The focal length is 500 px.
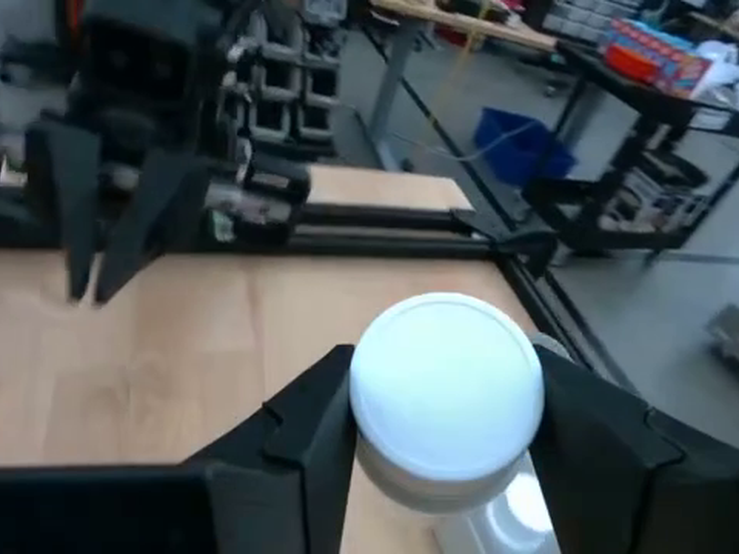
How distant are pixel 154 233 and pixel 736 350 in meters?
2.587

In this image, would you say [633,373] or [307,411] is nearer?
[307,411]

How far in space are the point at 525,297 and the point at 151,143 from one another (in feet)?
1.499

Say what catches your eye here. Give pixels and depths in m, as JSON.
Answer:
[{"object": "white cap", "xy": [447, 377], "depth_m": 0.084}]

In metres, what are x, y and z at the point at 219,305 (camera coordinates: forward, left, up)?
(0.462, 0.140, -0.027)

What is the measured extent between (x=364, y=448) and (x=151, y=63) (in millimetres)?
216

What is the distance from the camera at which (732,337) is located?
212.3cm

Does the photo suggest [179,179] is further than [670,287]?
No

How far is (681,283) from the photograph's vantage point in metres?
2.631

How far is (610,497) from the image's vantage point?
65mm

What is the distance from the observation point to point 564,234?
2.440 metres

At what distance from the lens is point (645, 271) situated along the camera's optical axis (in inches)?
103.76

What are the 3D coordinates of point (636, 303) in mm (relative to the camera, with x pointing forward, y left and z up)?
(2360, -1314, -133)

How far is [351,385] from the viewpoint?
87 millimetres

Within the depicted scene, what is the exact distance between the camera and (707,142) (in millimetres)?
3277

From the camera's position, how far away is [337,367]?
9.0cm

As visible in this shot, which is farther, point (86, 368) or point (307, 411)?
point (86, 368)
